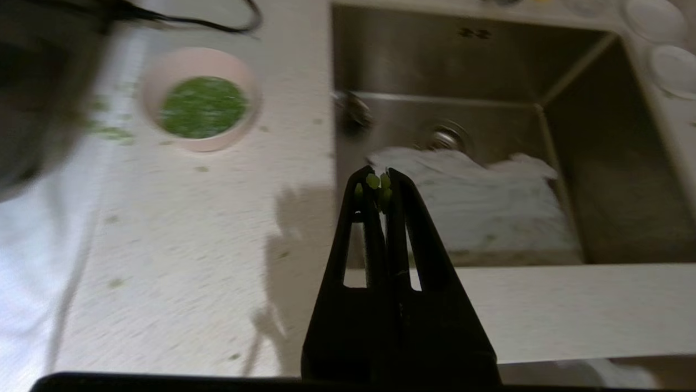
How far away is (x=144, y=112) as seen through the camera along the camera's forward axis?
0.376m

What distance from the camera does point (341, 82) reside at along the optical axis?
69.9cm

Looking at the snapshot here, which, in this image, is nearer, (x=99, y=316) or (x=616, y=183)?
(x=99, y=316)

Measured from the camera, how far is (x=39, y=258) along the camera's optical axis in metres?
0.347

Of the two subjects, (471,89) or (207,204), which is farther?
(471,89)

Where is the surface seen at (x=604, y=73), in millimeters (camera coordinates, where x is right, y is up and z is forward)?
(449, 215, 615)

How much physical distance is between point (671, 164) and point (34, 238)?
31.48 inches

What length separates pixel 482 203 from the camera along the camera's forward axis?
2.248 ft

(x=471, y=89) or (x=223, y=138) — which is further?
(x=471, y=89)

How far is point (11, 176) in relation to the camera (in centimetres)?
33.6

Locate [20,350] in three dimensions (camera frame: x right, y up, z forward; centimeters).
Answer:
(-30.2, -14.3, 32.5)

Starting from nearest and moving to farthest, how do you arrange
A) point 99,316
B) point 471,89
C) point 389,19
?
point 99,316, point 389,19, point 471,89

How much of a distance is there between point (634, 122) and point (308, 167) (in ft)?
1.758

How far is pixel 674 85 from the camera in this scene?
0.536 metres

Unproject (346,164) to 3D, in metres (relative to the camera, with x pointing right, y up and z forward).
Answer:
(-0.003, 0.062, 0.694)

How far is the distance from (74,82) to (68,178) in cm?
10.8

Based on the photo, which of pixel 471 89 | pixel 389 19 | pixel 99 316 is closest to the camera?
pixel 99 316

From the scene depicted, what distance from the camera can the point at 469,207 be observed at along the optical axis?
0.675 meters

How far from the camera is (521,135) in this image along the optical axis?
0.770 metres

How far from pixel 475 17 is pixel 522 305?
44.0cm

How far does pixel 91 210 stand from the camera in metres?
0.374

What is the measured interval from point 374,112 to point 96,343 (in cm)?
58.8

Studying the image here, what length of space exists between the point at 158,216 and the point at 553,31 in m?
0.659
